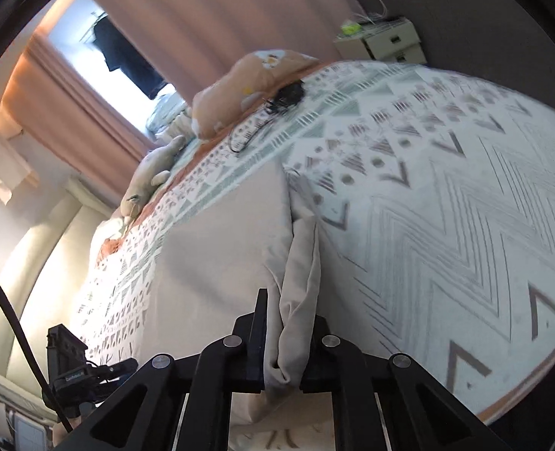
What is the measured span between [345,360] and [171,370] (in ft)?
0.188

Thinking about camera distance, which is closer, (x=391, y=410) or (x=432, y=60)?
(x=391, y=410)

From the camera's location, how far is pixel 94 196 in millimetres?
1536

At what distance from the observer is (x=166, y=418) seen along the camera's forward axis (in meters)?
0.048

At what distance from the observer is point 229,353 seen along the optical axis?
7.2 centimetres

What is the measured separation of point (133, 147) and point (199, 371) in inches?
67.65

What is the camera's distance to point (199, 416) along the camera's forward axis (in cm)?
4.4

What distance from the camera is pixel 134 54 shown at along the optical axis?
1180 millimetres

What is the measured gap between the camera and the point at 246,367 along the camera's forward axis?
0.070 metres

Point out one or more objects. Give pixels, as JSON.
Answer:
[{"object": "plush toy", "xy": [149, 172]}, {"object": "nightstand", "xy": [380, 40]}, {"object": "orange pillow", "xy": [252, 81]}]

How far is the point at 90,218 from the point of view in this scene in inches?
57.57

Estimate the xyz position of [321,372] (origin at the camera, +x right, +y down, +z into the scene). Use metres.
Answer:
(0.014, 0.048, 0.067)

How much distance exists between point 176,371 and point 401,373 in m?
0.075

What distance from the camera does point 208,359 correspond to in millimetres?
67

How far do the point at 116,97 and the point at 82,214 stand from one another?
92.1 cm

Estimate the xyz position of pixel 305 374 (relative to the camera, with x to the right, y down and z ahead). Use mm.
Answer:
(9, 48, 67)

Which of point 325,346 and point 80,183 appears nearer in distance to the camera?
point 325,346
